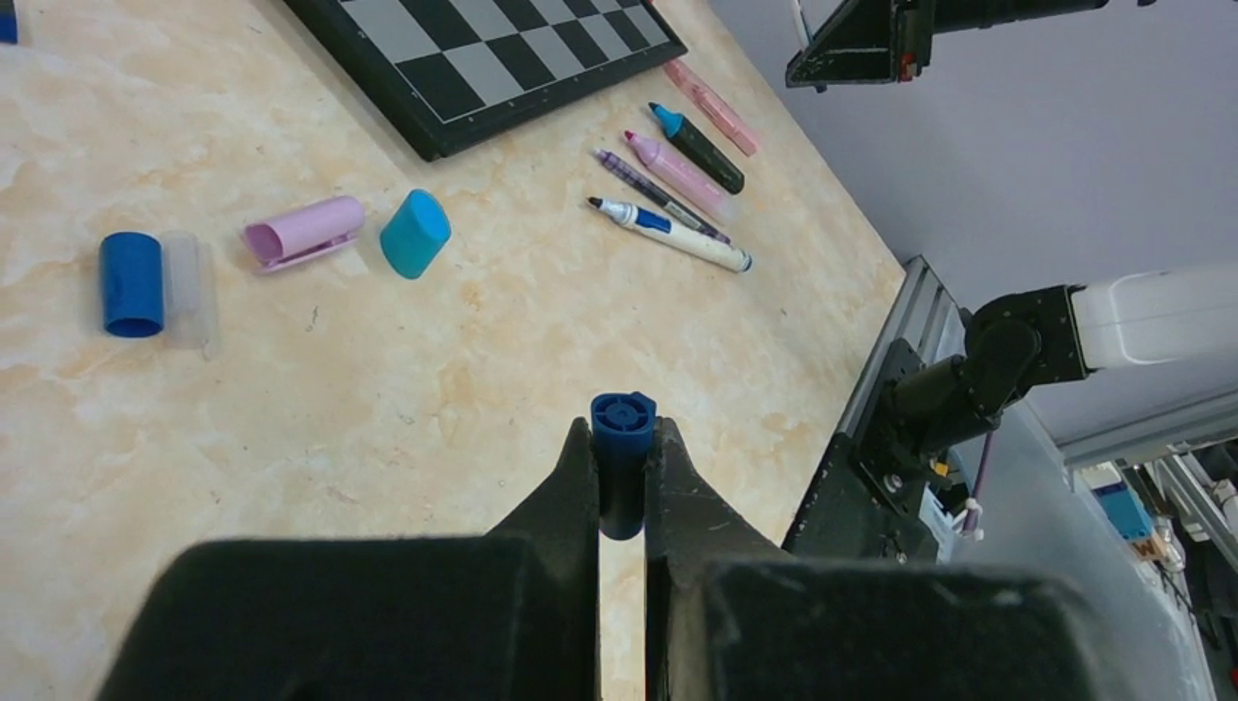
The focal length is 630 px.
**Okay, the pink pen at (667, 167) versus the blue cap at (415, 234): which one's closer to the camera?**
blue cap

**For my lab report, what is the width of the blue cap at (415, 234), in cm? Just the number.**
2.4

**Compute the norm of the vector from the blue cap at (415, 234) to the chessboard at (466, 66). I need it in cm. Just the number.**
12.6

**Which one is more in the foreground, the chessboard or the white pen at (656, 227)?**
chessboard

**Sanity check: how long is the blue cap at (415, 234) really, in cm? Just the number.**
3.5

